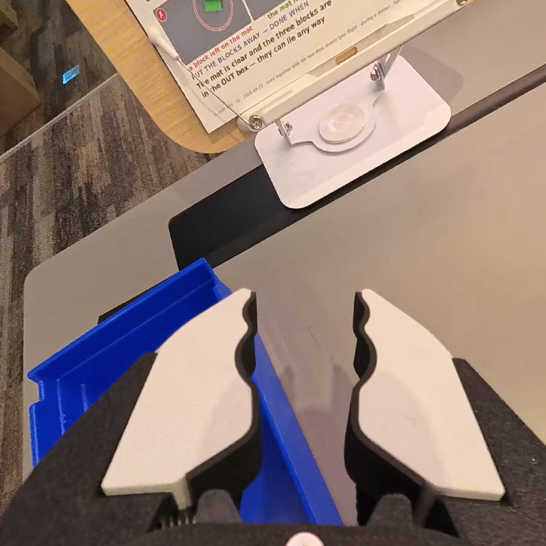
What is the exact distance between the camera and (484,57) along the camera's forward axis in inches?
16.87

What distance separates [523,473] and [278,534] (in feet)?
0.155

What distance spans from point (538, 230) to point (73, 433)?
38.5 cm

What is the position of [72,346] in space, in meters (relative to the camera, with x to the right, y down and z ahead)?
(-0.187, 0.074, 0.343)

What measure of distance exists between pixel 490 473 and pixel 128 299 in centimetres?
49.5

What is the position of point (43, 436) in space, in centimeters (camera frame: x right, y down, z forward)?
(-20.4, 15.1, 31.8)

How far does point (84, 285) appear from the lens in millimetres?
540

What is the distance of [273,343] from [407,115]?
320mm

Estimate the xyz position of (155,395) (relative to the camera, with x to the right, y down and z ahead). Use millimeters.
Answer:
(-27, 29, 80)

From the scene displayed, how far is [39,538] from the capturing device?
53 mm

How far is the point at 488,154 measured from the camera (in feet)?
1.205

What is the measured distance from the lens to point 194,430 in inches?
2.78

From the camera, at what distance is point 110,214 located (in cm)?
190.1

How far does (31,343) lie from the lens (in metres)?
0.532

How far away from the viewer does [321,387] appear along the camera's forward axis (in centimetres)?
32.8

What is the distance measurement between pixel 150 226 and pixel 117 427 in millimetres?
499

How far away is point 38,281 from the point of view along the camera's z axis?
1.938 ft
